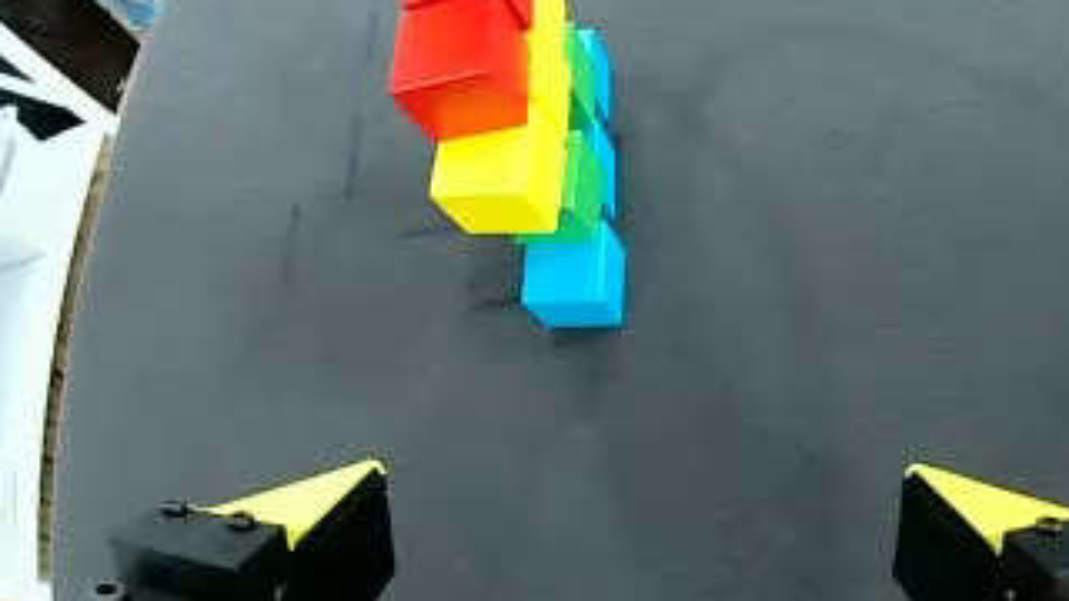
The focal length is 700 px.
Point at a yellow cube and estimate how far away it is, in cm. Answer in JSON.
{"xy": [499, 178], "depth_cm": 19.5}
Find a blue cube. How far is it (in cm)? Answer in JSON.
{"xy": [576, 278], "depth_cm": 24.0}
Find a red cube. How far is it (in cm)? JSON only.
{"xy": [455, 85], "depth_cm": 17.9}
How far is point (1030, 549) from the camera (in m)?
0.067
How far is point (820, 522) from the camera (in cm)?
21.9
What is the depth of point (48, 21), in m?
1.348
